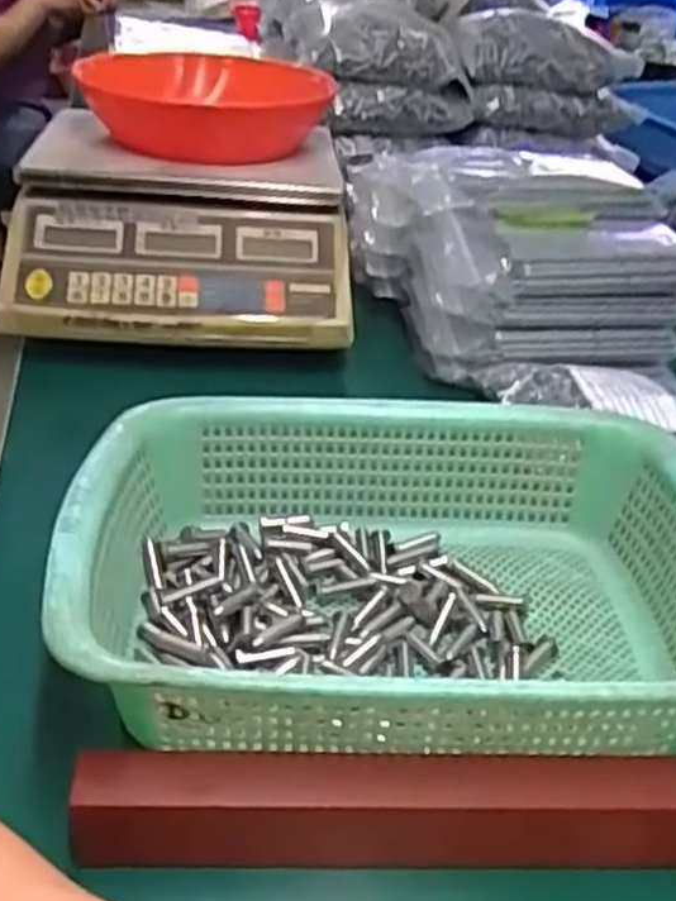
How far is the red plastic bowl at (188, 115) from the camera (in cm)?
76.7
